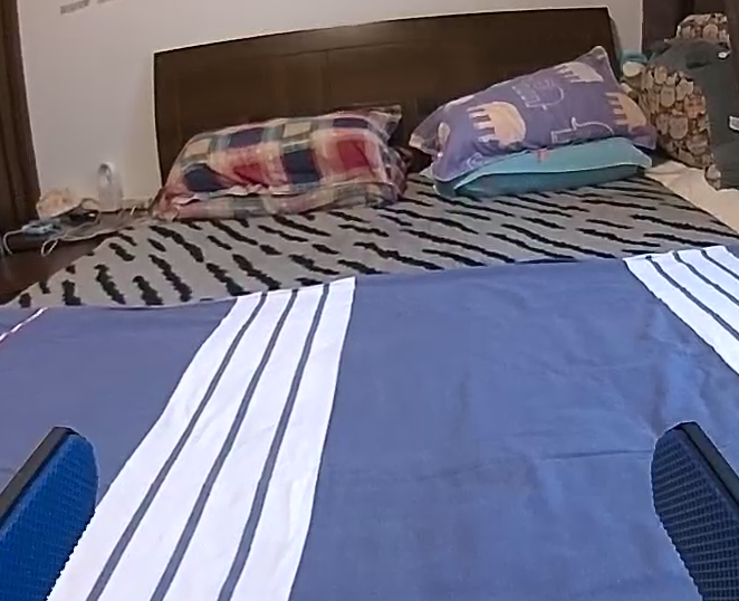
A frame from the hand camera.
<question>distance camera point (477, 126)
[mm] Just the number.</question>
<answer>1737</answer>
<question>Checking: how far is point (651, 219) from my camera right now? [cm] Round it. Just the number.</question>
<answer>135</answer>
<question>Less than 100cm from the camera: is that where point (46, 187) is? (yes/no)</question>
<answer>no</answer>
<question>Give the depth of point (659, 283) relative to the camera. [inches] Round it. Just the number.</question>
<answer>39</answer>
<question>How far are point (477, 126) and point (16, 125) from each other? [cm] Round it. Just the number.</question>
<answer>164</answer>
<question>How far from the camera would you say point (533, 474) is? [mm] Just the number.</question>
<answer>565</answer>
